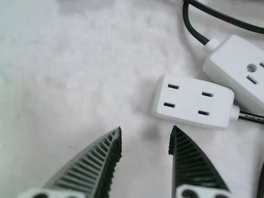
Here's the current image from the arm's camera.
[request] How far is the spot at column 213, row 57 located from the flat white two-outlet socket block at column 192, row 101? Measure in cm. Digits only.
[reply] 3.2
[request] Estimate the distance that separates the spot at column 109, row 157 and the spot at column 158, row 94. Measure in cm. Digits only.
[reply] 5.1
[request] The spot at column 109, row 157 or the spot at column 258, row 151, which one's closer?
[reply] spot at column 109, row 157
[request] distance from camera to the spot at column 139, row 35? Measure in cm. Digits only.
[reply] 15.3
[request] The spot at column 10, row 28 is how far from the camera? Measure in cm. Digits only.
[reply] 17.5
[request] Range to the flat white two-outlet socket block at column 192, row 101? Measure in cm. Digits only.
[reply] 11.8
[request] Find the depth of the spot at column 213, row 57. Measure in cm. Digits only.
[reply] 12.1
